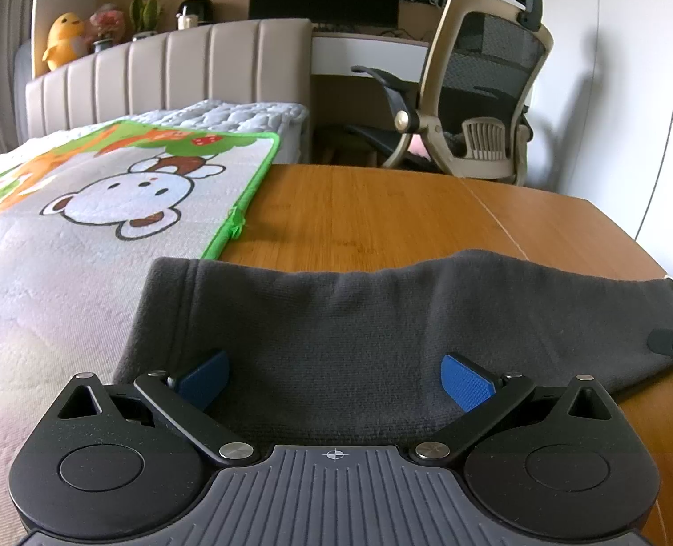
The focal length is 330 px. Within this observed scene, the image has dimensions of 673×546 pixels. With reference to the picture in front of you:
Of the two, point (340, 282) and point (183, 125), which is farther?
point (183, 125)

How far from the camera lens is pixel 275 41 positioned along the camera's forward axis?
3.074ft

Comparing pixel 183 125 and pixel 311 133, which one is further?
pixel 311 133

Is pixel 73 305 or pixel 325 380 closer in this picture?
pixel 325 380

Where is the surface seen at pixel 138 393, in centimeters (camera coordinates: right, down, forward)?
(-5.6, 3.4, 7.8)

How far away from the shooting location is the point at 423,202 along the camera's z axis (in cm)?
34.8

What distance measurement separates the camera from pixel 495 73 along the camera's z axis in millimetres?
714

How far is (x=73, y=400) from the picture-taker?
65 millimetres

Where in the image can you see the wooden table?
[377,206]

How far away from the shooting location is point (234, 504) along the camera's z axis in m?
0.044

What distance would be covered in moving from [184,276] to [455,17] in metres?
0.761

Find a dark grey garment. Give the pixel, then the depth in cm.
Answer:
(355, 322), 17.3 cm

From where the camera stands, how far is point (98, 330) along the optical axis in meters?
0.162

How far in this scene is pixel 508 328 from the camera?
6.84 inches

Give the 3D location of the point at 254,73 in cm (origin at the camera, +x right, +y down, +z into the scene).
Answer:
(-28.6, -70.3, 99.5)

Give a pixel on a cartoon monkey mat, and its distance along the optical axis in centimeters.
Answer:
(110, 194), 32.3 centimeters

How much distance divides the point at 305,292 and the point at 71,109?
1.577 metres

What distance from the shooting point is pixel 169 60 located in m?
0.941

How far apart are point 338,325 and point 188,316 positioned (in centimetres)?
7.5

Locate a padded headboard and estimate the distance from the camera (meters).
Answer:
(177,74), 0.973 meters

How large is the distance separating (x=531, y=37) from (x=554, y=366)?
0.911 metres
